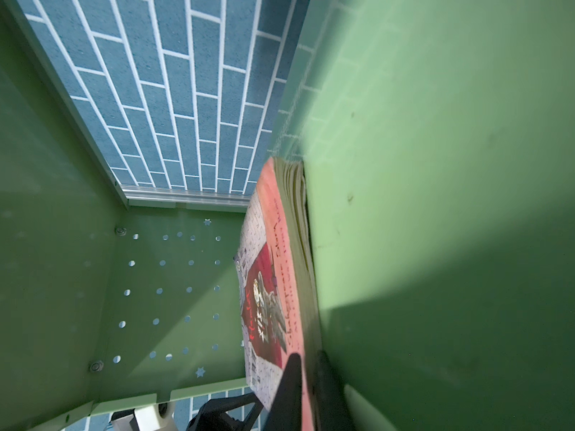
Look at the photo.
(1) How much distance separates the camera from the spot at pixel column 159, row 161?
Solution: Approx. 60.8 centimeters
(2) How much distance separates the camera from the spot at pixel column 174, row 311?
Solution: Approx. 27.4 centimeters
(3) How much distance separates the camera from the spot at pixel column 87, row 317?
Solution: Approx. 22.9 centimeters
